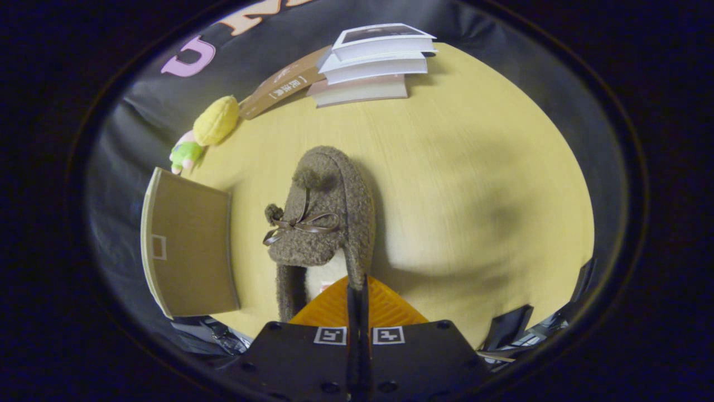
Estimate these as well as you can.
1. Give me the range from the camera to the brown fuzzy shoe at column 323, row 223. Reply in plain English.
Maybe 135 mm.
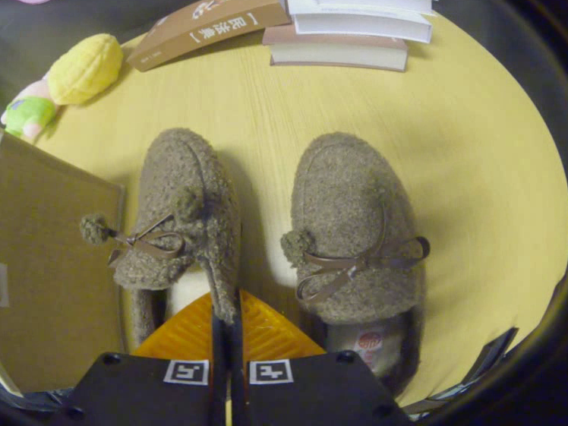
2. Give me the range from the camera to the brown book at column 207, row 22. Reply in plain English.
Maybe 223 mm.
